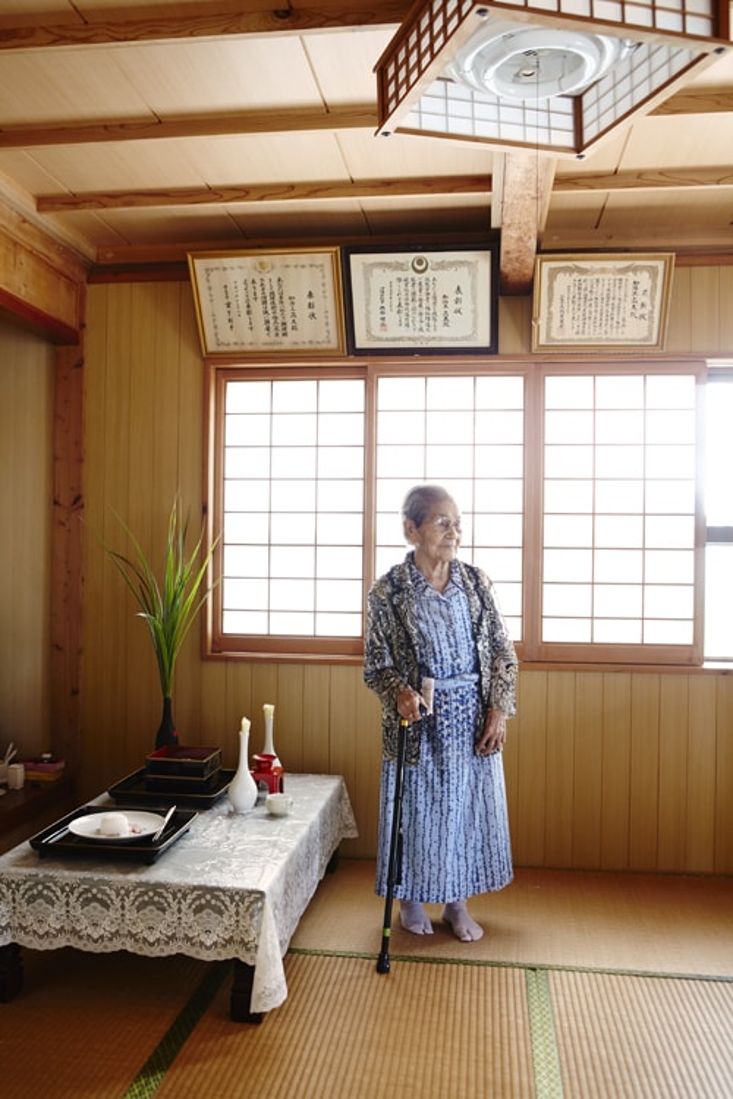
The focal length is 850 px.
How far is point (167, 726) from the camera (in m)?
3.709
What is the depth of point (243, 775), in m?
3.166
